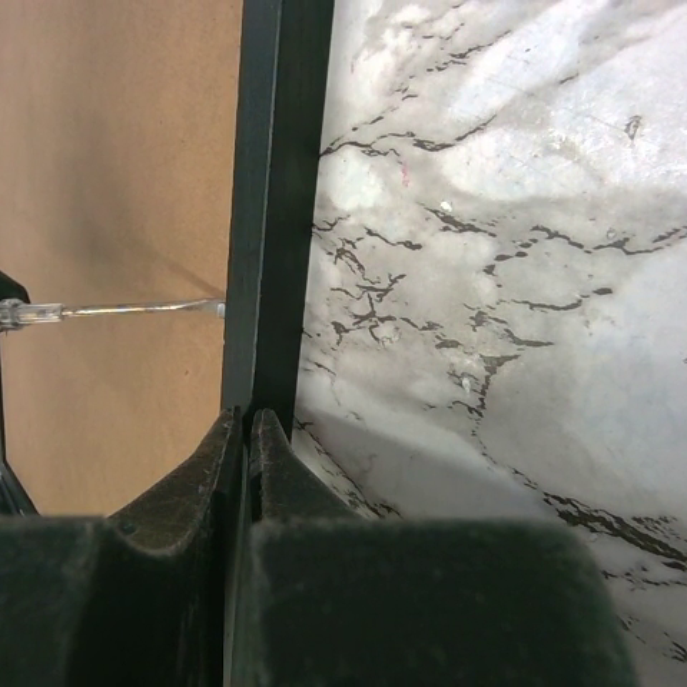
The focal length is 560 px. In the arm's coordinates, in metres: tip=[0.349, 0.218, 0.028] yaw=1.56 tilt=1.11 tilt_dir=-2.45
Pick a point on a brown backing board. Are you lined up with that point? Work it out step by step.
Brown backing board: pixel (112, 96)
Where the gripper would land if lowered straight down: (292, 413)
Gap right in the picture: about -0.087 m
Gap up in the picture: about 0.107 m
Picture right, in the arm's axes = (cos(yaw), sin(yaw)) = (cos(1.56), sin(1.56)) = (0.011, 1.000)
Picture up, in the arm's axes = (-sin(yaw), cos(yaw)) = (-1.000, 0.011)
Move = gap right * picture right + gap up * picture up = -0.087 * (0.011, 1.000) + 0.107 * (-1.000, 0.011) = (-0.108, -0.086) m
Target = tip + move = (0.349, 0.218) + (-0.108, -0.086) = (0.241, 0.132) m
Length of the move = sqrt((-0.108)^2 + (-0.086)^2) = 0.138 m
Lined up (within 0.02 m)? 0.138 >= 0.02, so no
